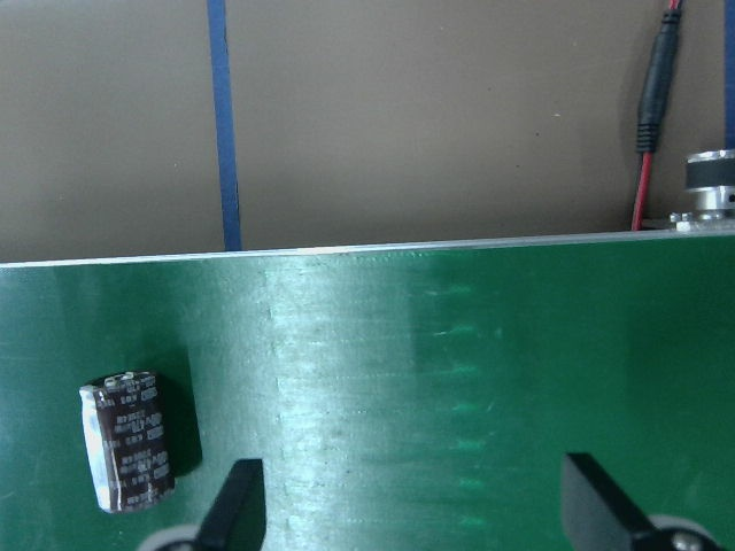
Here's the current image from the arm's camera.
Horizontally speaking, is the capacitor at column 121, row 412 right of the tool tip? (yes/no)
Answer:
No
What's the forward offset of the capacitor at column 121, row 412 from the fingertips along the tool axis? Report lengths in cm.
Answer:
Roughly 6.1 centimetres.
